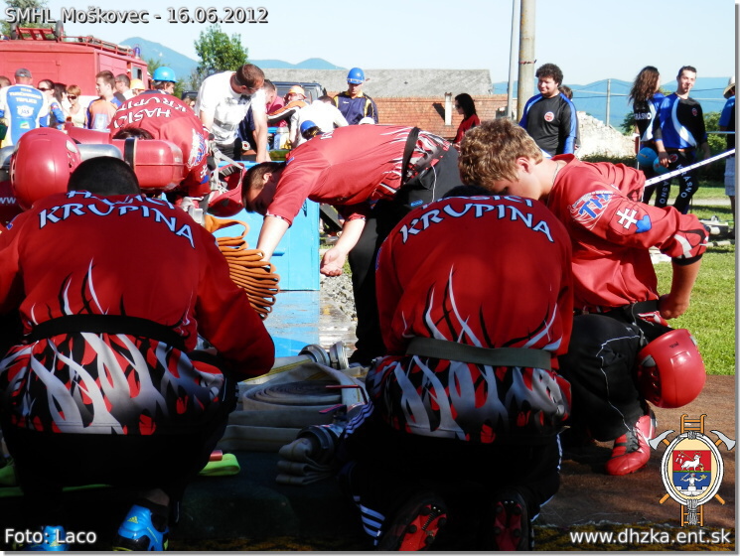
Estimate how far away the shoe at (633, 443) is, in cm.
438.0
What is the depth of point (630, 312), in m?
4.465
